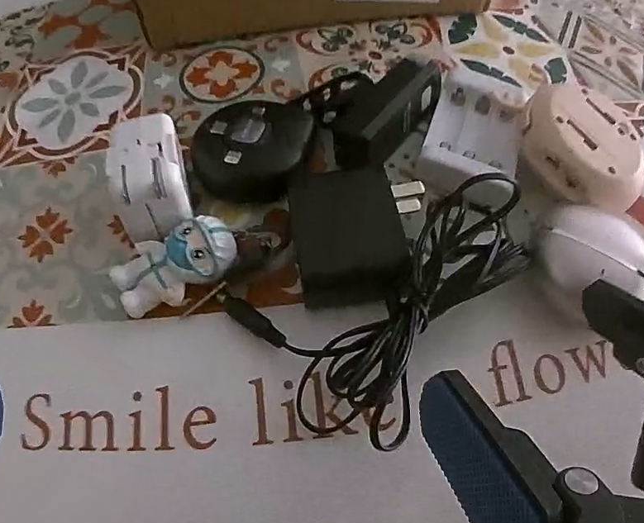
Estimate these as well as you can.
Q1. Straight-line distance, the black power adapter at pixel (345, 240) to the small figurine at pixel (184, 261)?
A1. roughly 6.2 cm

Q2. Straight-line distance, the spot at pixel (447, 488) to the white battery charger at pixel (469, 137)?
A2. roughly 16.4 cm

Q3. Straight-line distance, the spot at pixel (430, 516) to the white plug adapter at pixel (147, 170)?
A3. roughly 17.0 cm

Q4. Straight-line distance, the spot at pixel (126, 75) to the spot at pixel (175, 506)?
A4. roughly 24.8 cm

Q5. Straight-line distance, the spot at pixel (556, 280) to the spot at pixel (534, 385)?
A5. roughly 4.3 cm

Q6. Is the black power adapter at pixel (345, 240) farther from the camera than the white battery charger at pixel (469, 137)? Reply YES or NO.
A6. NO

